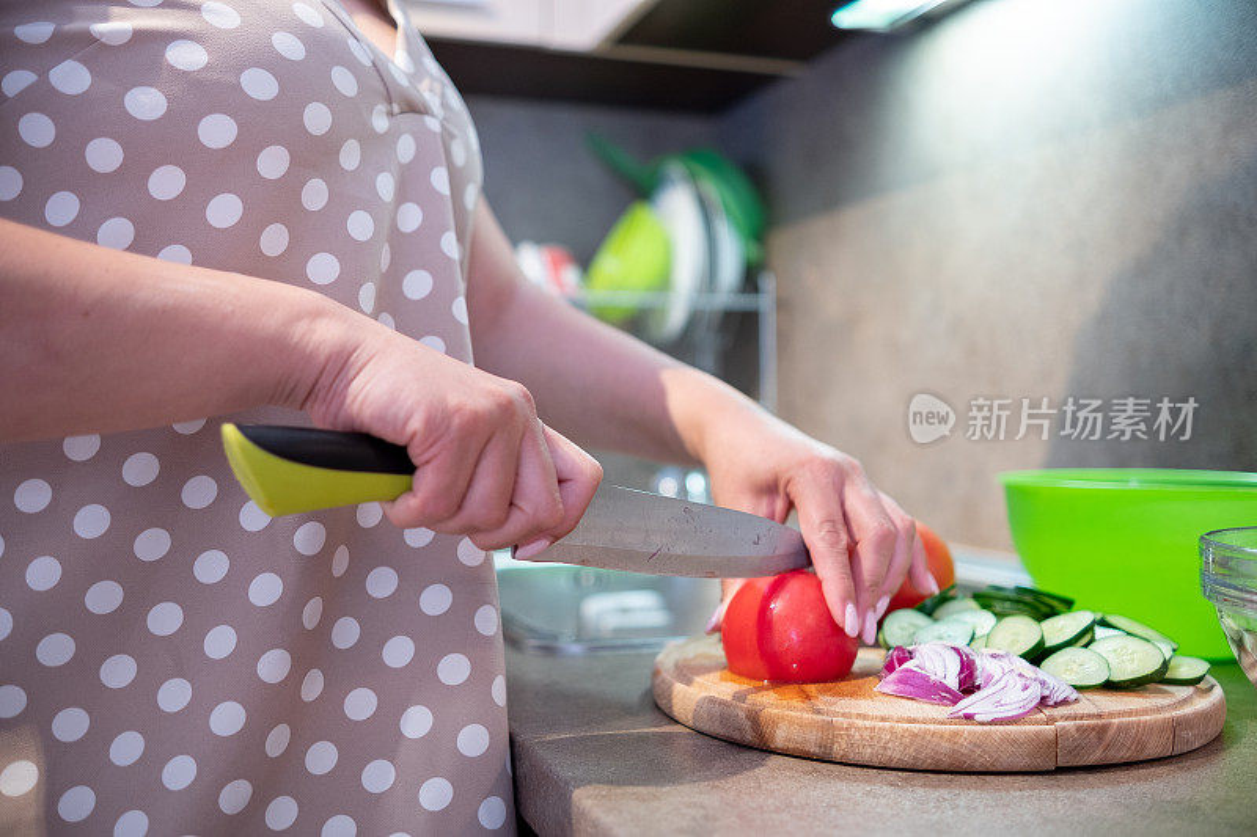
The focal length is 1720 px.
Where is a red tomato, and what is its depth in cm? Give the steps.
Position in the image: (784, 632)
Edge pixels: (728, 608), (853, 661)
Size in the image = √((853 - 728)² + (661 - 608)²) = 136 px
Real size ≈ 7.0 cm
Depth = focal length × real size / size in the image = 1720 × 7.0 / 136 = 88.5 cm
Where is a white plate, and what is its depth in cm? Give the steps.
Position in the image: (684, 252)
Edge pixels: (676, 338), (684, 168)
Size in the image = √((684 - 676)² + (338 - 168)²) = 170 px
Real size ≈ 16.5 cm
Depth = focal length × real size / size in the image = 1720 × 16.5 / 170 = 166.9 cm
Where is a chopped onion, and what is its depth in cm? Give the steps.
Position in the image: (968, 674)
Edge pixels: (882, 668), (1077, 698)
Size in the image = √((1077 - 882)² + (698 - 668)²) = 197 px
Real size ≈ 9.5 cm
Depth = focal length × real size / size in the image = 1720 × 9.5 / 197 = 82.9 cm
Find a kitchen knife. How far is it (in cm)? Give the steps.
Position in the image: (594, 537)
Edge pixels: (227, 453), (806, 561)
Size in the image = √((806 - 227)² + (561 - 453)²) = 589 px
Real size ≈ 28.2 cm
Depth = focal length × real size / size in the image = 1720 × 28.2 / 589 = 82.3 cm
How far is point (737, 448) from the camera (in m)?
0.951
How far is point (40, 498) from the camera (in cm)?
76.9
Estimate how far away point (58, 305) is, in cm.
66.9
